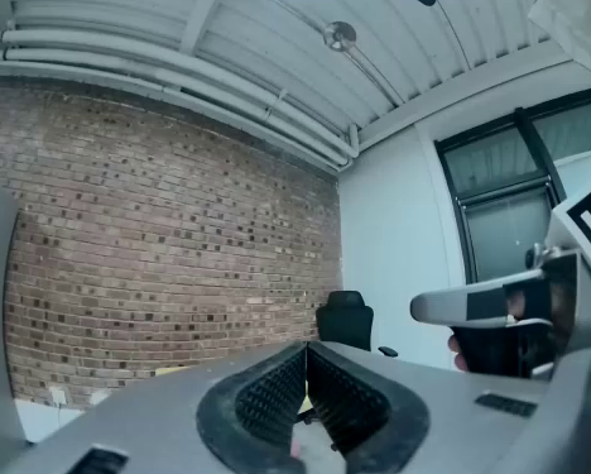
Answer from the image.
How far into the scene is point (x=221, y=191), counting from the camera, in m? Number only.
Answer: 1.40
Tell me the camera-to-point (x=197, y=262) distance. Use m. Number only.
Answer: 1.19
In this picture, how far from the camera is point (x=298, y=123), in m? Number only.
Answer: 1.64
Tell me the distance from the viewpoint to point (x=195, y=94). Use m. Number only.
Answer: 1.24
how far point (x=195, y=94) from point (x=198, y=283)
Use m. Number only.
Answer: 1.46
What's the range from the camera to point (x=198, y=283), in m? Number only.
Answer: 1.16
